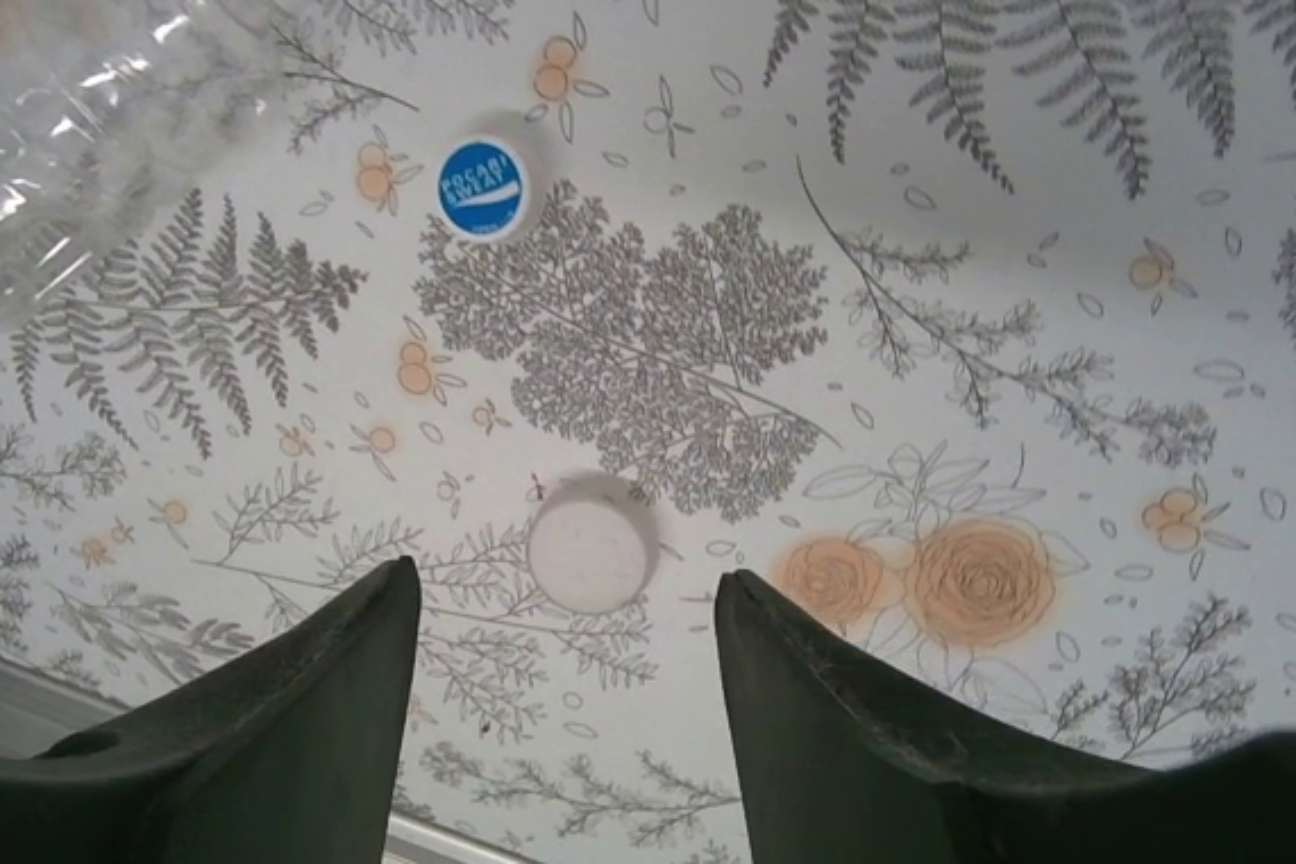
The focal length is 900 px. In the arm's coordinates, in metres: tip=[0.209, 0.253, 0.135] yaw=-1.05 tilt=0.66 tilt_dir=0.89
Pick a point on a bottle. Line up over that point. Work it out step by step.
Bottle: pixel (112, 62)
Where the gripper would land: (683, 426)
Gap right in the image ~ -0.182 m
Gap up in the image ~ 0.108 m
Image right, in the arm's axes = (cos(yaw), sin(yaw)) = (cos(-1.05), sin(-1.05)) = (0.498, -0.867)
Image up, in the arm's axes = (-sin(yaw), cos(yaw)) = (0.867, 0.498)
Move = gap right * image right + gap up * image up = -0.182 * (0.498, -0.867) + 0.108 * (0.867, 0.498) = (0.003, 0.212) m
Target = tip + move = (0.209, 0.253) + (0.003, 0.212) = (0.212, 0.465) m
Length of the move = sqrt(0.003**2 + 0.212**2) = 0.212 m
Lined up to begin with (within 0.02 m)? 0.212 >= 0.02, so no
